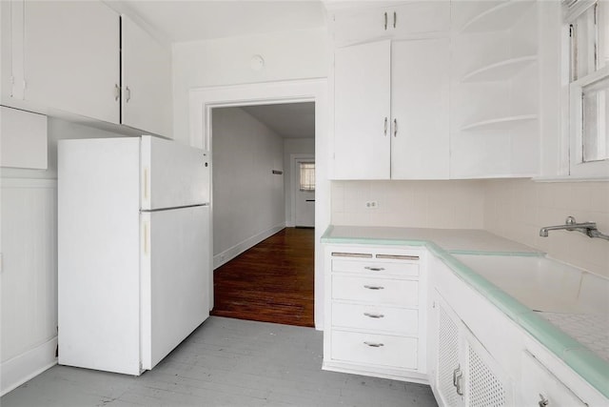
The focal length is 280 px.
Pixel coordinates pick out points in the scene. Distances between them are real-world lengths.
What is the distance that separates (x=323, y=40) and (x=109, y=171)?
1909mm

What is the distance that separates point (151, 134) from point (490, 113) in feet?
8.59

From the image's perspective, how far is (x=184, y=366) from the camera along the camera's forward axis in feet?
6.38

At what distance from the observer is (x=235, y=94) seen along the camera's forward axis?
2572 mm

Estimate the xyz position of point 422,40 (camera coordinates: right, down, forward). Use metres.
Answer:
(0.78, -1.08, 1.86)

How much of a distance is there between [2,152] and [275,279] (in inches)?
112

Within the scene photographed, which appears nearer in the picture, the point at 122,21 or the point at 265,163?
the point at 122,21

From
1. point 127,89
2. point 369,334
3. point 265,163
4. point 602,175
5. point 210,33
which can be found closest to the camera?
point 602,175

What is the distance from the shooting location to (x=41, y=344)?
1.86 m

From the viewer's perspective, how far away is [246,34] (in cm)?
250

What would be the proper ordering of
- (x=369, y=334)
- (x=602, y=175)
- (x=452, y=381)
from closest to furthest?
(x=602, y=175), (x=452, y=381), (x=369, y=334)

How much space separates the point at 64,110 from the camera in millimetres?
1685

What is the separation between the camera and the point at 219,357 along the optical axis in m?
2.05

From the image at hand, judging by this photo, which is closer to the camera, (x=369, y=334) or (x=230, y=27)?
(x=369, y=334)

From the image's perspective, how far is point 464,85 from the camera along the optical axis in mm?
1812

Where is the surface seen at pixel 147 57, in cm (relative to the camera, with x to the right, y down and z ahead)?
(-129, -120, 231)

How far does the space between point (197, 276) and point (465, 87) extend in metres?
2.44

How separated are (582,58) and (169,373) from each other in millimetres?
2846

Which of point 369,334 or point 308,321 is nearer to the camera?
point 369,334

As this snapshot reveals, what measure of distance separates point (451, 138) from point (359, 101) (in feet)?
2.17

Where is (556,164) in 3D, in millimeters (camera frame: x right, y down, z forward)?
(1252, -194, 1400)

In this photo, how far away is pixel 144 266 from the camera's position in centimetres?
179

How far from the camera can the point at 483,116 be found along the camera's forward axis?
1789 millimetres
